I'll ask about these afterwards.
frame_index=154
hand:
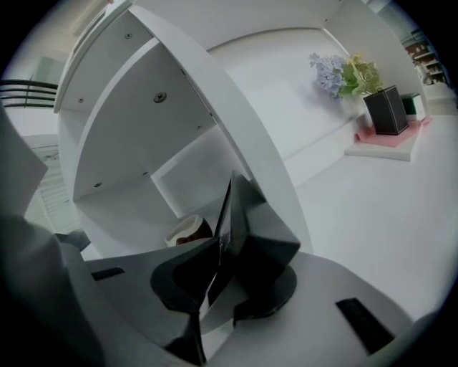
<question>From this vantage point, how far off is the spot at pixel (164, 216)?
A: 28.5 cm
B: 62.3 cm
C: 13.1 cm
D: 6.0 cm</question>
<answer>A</answer>
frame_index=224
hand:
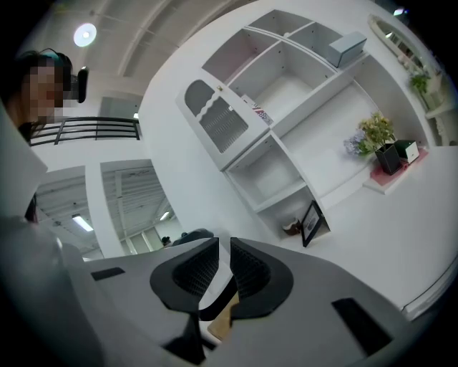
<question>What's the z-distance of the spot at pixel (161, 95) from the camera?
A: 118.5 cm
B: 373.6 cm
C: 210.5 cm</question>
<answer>A</answer>
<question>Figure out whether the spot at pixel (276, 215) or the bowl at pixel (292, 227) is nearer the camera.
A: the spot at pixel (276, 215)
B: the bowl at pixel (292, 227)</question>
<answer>B</answer>
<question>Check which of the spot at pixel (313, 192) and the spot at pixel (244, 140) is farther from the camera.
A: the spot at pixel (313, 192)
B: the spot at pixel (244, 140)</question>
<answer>B</answer>
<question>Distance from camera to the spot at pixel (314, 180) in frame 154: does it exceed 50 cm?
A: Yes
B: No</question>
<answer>B</answer>
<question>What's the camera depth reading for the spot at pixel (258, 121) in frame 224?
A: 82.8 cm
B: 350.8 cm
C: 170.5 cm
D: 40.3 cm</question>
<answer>D</answer>
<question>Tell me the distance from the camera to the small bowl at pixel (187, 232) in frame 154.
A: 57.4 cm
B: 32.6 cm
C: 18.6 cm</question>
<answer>C</answer>
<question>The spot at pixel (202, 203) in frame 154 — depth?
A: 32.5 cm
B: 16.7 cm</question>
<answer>A</answer>
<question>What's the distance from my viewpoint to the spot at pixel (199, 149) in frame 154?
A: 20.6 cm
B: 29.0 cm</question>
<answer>B</answer>
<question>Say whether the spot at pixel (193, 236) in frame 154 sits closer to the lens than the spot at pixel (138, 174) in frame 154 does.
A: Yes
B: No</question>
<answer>A</answer>
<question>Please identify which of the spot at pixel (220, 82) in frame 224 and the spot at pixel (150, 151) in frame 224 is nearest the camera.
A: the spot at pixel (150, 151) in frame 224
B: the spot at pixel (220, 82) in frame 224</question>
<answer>B</answer>
